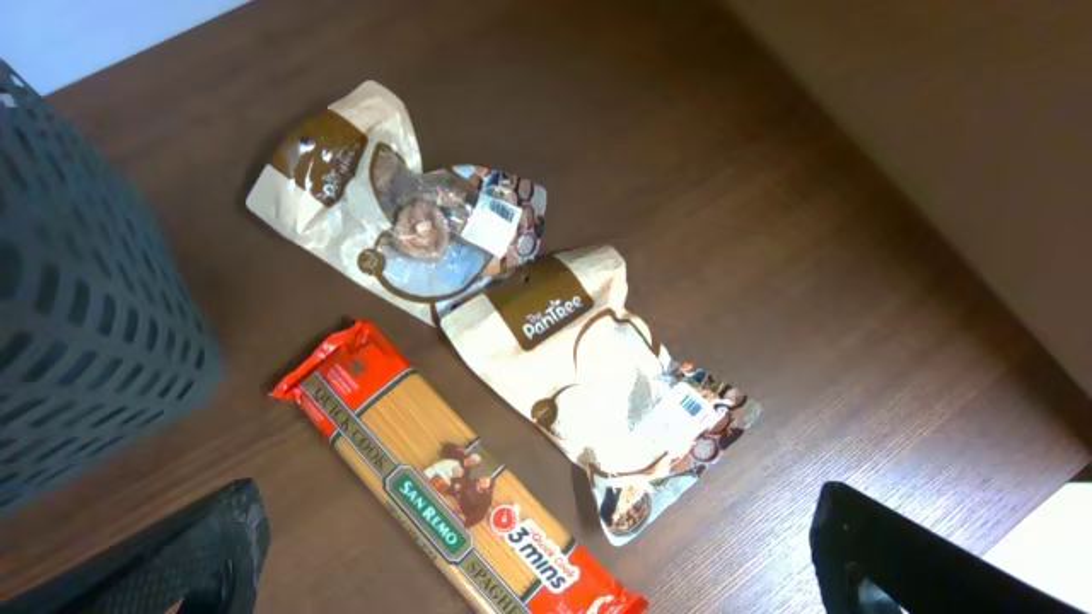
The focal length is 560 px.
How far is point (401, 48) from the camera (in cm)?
55.9
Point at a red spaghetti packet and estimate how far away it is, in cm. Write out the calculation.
Pixel: (505, 553)
Endpoints: (416, 541), (497, 461)
Apparent span = √((497 - 416)² + (541 - 461)²) = 114 px
Physical span ≈ 8.1 cm
Depth = focal length · physical span / apparent span = 560 · 8.1 / 114 = 39.8 cm
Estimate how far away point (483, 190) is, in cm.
47.8
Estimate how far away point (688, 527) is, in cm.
43.4
